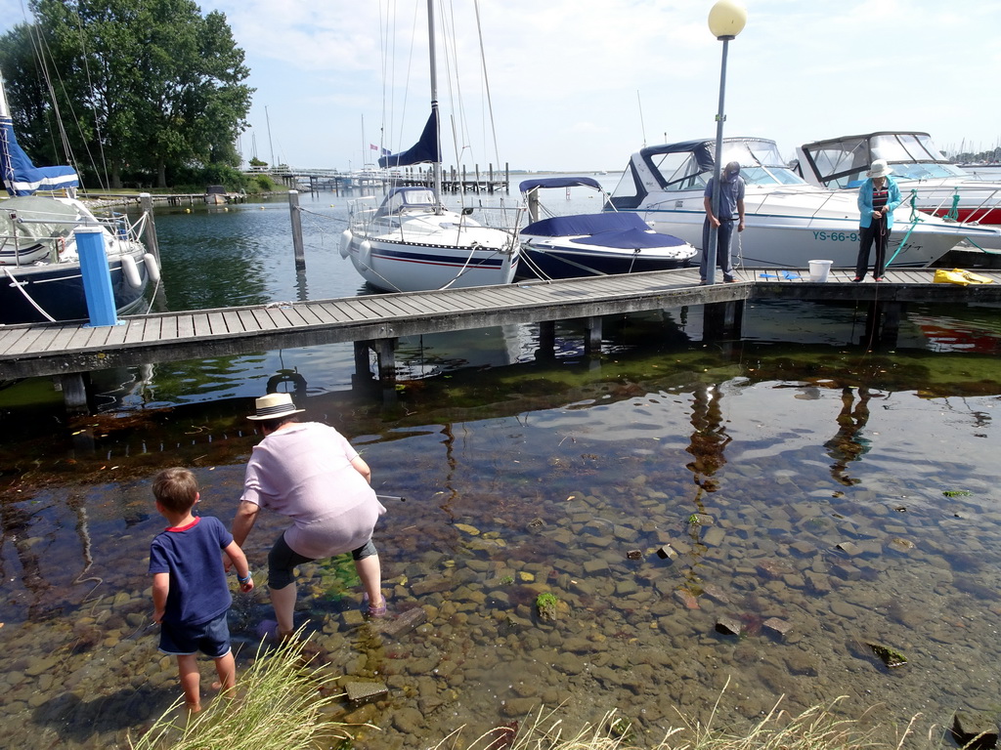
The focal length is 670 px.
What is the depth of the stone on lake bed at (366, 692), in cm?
372.1
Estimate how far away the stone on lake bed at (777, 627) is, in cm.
422.3
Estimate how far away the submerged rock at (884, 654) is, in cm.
392.2
